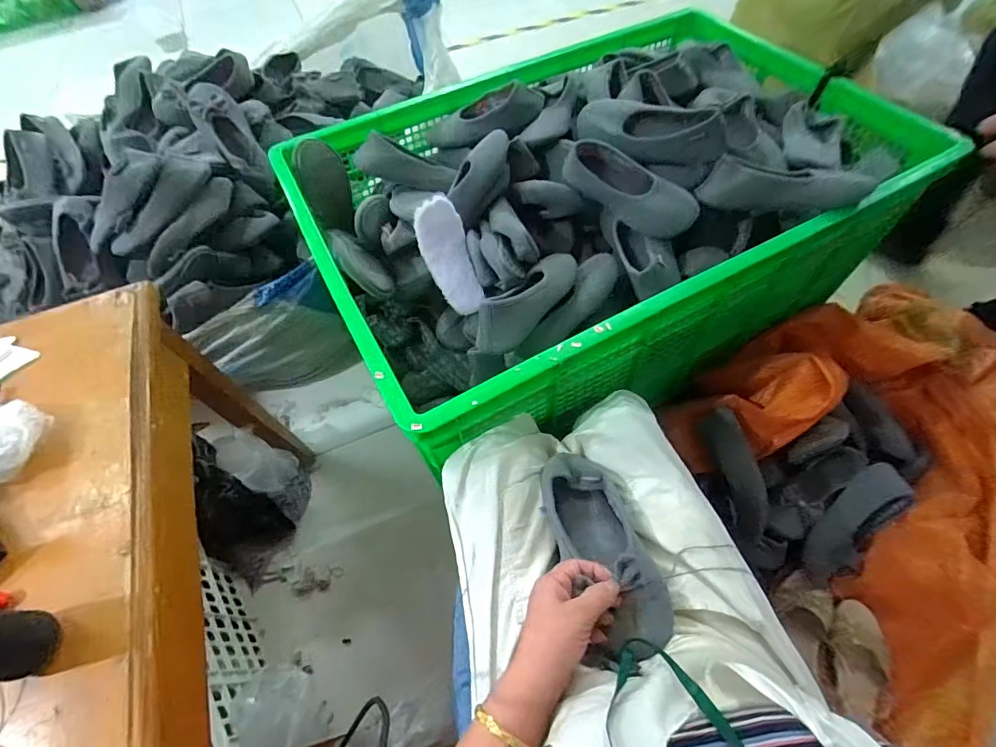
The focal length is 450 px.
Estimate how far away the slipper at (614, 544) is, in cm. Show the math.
Edge pixels: (557, 452), (614, 660)
True size across the line of sight ≈ 24.3 cm
Apparent size = √((614 - 557)² + (660 - 452)²) = 216 px
Distance from the camera = focal length × true size / apparent size = 450 × 24.3 / 216 = 50.6 cm
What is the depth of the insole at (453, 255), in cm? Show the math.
Edge pixels: (433, 194), (470, 314)
True size across the line of sight ≈ 21.4 cm
Apparent size = √((470 - 433)² + (314 - 194)²) = 126 px
Distance from the camera = focal length × true size / apparent size = 450 × 21.4 / 126 = 76.4 cm
